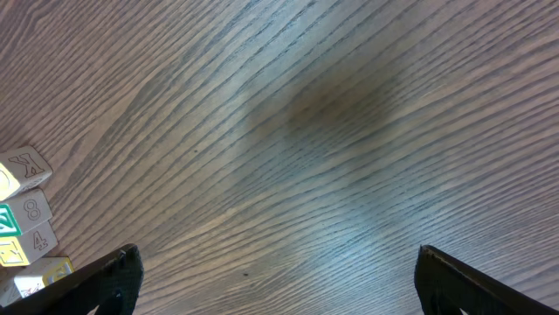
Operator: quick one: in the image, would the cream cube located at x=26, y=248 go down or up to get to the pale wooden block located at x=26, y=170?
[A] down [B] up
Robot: B
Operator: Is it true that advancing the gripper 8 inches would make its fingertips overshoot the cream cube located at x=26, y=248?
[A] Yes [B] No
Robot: A
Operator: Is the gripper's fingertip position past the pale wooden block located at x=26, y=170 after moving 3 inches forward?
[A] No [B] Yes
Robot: A
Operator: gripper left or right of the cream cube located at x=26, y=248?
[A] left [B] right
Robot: B
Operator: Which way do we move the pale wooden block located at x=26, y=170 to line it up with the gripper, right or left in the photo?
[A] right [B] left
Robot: A
